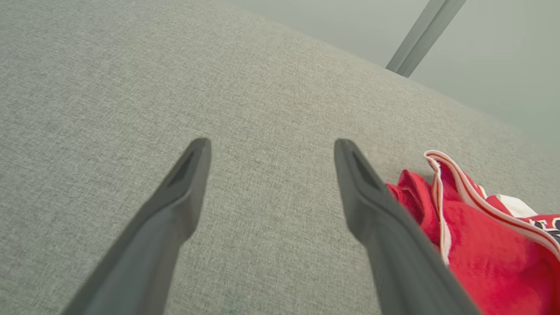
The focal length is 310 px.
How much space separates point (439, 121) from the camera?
1.129 feet

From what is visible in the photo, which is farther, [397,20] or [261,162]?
[397,20]

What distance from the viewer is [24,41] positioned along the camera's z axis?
209mm

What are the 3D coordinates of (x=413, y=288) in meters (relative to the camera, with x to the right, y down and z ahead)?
(0.028, 0.028, 0.068)

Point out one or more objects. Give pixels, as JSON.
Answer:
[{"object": "jersey", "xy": [489, 267]}]

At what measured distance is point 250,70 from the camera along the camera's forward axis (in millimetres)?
281

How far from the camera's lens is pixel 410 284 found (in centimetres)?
6.9

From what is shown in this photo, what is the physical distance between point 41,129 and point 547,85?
3.059ft

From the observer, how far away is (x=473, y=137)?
345 millimetres

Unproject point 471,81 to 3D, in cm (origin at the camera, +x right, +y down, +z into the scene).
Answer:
(45.2, -17.9, 72.8)

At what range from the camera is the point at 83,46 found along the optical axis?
0.744 feet

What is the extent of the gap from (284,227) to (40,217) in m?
0.128

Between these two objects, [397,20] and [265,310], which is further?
[397,20]

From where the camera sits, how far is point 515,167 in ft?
1.110

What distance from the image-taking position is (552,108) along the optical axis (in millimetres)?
741

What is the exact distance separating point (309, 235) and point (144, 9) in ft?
0.880

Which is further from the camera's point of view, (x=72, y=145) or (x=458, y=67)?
(x=458, y=67)

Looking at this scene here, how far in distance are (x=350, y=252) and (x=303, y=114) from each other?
0.119 meters
